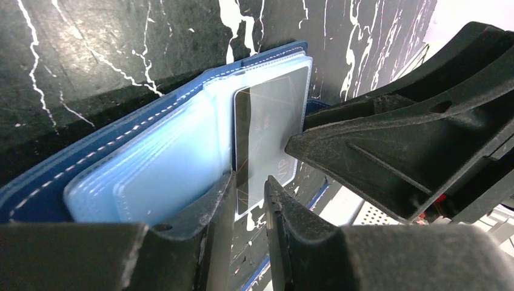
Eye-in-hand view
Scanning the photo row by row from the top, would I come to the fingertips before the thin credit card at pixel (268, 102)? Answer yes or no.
No
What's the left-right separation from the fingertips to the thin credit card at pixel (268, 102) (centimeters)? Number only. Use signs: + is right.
1.1
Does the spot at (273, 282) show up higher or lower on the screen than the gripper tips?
Lower
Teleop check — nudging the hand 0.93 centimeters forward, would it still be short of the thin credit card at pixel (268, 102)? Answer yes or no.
Yes
